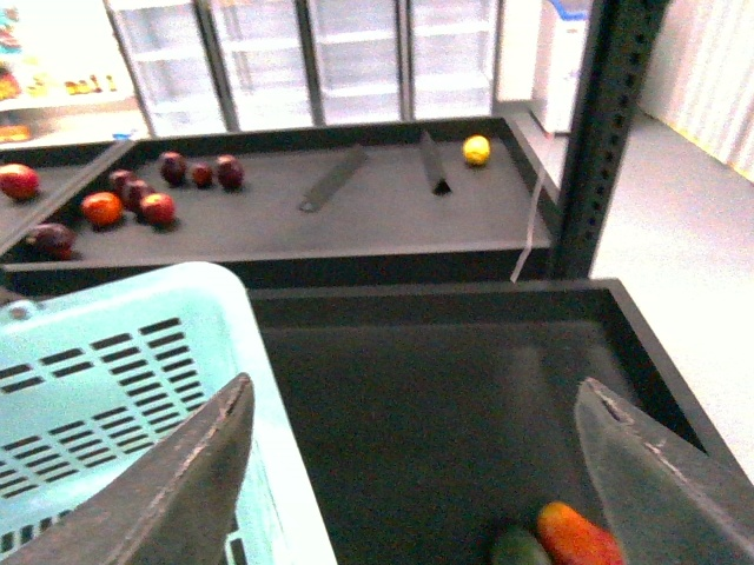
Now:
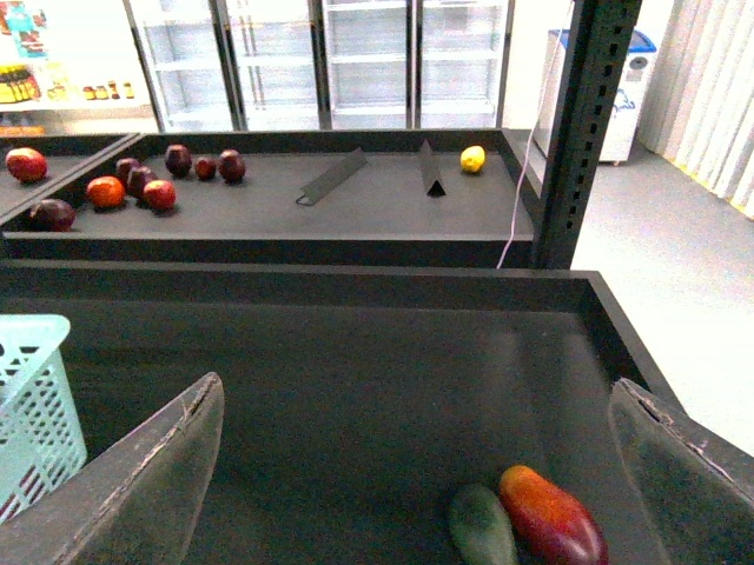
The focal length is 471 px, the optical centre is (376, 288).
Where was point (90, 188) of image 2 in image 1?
[86, 207]
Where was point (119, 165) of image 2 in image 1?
[114, 179]
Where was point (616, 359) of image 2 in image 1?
[642, 373]
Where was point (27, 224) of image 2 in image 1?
[26, 251]
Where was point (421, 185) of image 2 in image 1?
[425, 181]
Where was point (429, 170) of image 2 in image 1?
[432, 164]
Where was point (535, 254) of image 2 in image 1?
[553, 261]
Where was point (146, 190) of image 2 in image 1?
[144, 205]
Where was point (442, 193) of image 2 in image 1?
[448, 190]
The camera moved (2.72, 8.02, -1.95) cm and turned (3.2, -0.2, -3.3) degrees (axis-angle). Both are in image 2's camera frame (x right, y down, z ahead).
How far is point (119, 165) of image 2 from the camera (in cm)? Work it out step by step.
Same point in image 1: (114, 179)
Lens distortion: small
Without the rotation = (114, 179) rotated by (-3.2, 0.2, 3.3) degrees = (125, 192)
Disparity in y = 192 − 165 = 27 px
Pixels from centre = 192 − 288 = -96 px
Depth = (focal length × move down − pixels from centre × move ahead) / disparity = (471 × 8.02 − (-96) × (-1.95)) / 27 = (3777.42 − 187.2) / 27 = 3590.22 / 27 = 133.0 cm
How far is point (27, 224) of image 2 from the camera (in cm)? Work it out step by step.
Same point in image 1: (26, 251)
Lens distortion: small
Without the rotation = (26, 251) rotated by (-3.2, 0.2, 3.3) degrees = (32, 258)
Disparity in y = 258 − 224 = 34 px
Pixels from centre = 258 − 288 = -30 px
Depth = (focal length × move down − pixels from centre × move ahead) / disparity = (471 × 8.02 − (-30) × (-1.95)) / 34 = (3777.42 − 58.5) / 34 = 3718.92 / 34 = 109.4 cm
